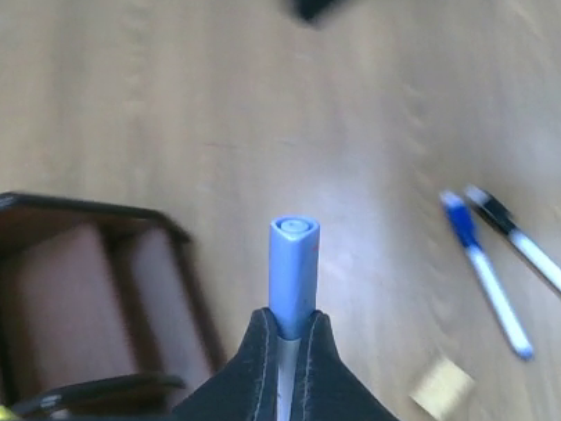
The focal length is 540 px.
what is distance of the surface at 310,60 to the camera
Report lengths in millimetres. Just the number.

416

Find the distance between the surface at 309,46 and the camera. Report lengths in millimetres. Just the number.

420

I'm wondering how far the surface at 511,169 is from the surface at 233,225. Report lengths in millimetres. Just the number.

193

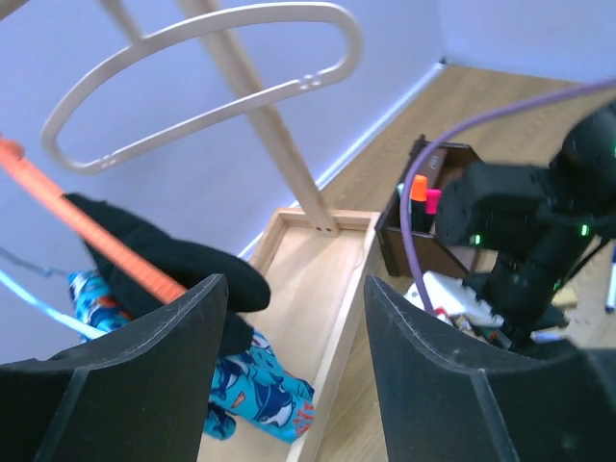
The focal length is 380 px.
what is distance of the surface at 211,423 to the camera
Report lengths in millimetres. Just the number.

370

Find the distance between the surface at 300,303 and the camera. Report lengths in millimetres. Just the number.

689

I'm wondering how far the surface at 465,228 is from the surface at 199,190. Report lengths in millimetres. Just the number.

544

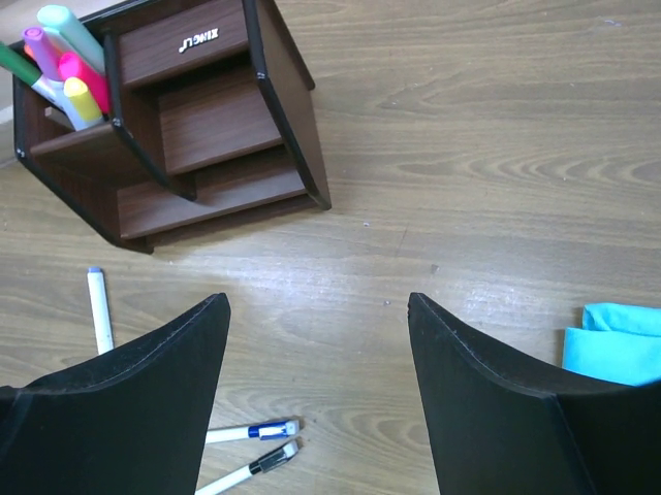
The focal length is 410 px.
what is distance of the surface at 492,377 to the camera
Report lengths in millimetres. Just the number.

73

Find the distance between the surface at 82,201 and the camera. Report lengths in millimetres. Just the number.

312

I'm wondering how far the surface at 443,352 is from the surface at 492,377. Report lengths in millimetres. Just the number.

28

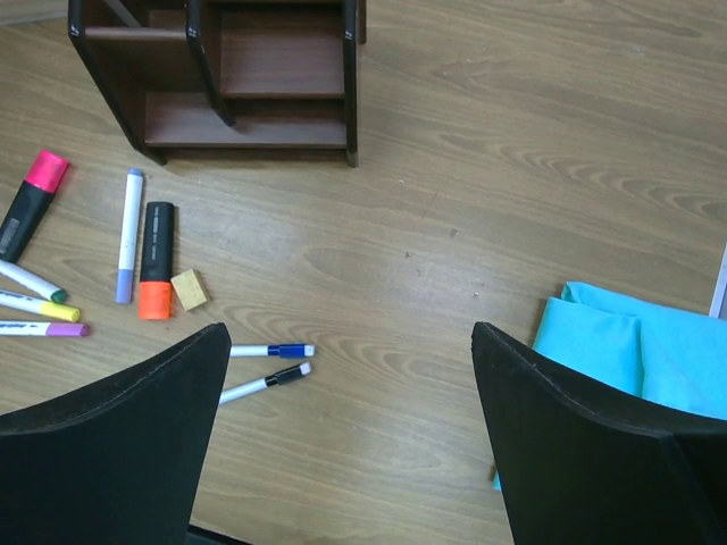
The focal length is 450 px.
what is distance of the surface at 379,175 to the camera
Report lengths in millimetres. Just the number.

412

Find the distance between the surface at 383,313 and the camera. Report lengths in millimetres. Just the number.

402

I'm wondering how far the surface at 604,399 is from the surface at 515,508. Report lengths in millimetres. Just the number.

44

